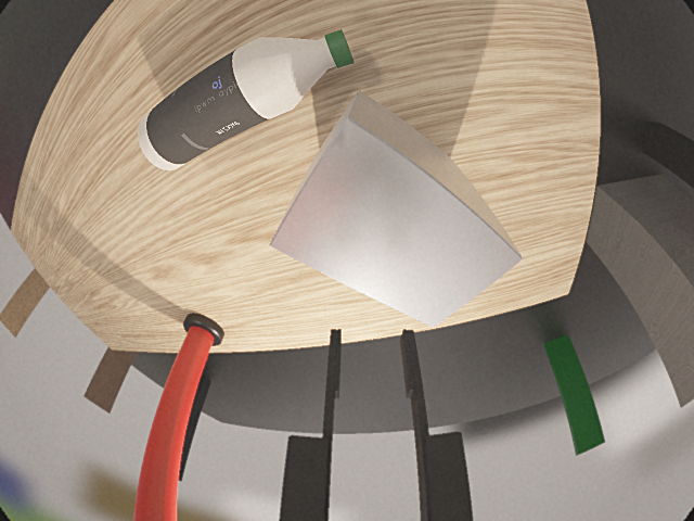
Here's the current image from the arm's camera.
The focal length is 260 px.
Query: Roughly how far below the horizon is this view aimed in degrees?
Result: around 49 deg
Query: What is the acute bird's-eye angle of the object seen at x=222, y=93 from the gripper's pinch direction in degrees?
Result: around 19 deg
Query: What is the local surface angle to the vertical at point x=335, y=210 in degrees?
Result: around 90 deg
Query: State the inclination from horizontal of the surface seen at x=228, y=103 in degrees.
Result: around 14 deg
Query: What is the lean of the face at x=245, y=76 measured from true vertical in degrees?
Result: around 83 deg
